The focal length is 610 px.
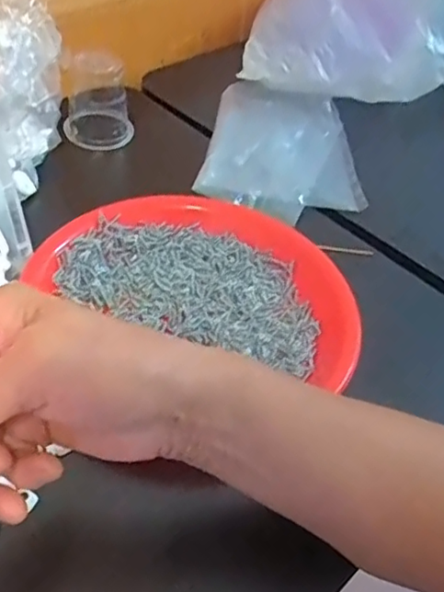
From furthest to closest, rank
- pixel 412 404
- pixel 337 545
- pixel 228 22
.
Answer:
pixel 228 22, pixel 412 404, pixel 337 545

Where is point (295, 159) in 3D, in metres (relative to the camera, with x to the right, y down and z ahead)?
(0.070, -0.127, 0.594)

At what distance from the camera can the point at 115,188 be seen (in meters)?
0.608

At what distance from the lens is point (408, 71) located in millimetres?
670

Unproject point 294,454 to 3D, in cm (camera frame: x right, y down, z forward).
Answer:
(3.4, 7.3, 27.3)

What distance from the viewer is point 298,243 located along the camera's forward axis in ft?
1.575

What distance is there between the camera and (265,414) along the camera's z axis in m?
0.272

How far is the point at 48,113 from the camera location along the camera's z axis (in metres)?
0.529

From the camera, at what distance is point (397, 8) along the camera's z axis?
0.650m

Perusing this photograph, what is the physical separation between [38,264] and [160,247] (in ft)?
0.309

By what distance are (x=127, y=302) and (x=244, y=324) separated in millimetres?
85

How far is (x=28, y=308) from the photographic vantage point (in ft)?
0.784

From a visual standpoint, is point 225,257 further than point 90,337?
Yes

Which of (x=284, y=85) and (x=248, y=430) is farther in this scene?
(x=284, y=85)

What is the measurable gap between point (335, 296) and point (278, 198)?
0.445 ft

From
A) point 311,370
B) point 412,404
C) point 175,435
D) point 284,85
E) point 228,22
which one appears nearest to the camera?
point 175,435

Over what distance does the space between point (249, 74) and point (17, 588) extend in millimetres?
513

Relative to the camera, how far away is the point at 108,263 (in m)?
0.460

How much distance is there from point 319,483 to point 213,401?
6.7 centimetres

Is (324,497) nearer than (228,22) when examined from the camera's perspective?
Yes

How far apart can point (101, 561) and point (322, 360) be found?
19.9 cm

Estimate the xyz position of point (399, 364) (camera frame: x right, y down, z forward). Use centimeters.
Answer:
(16.0, 6.3, 54.4)

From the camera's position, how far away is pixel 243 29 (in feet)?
2.546
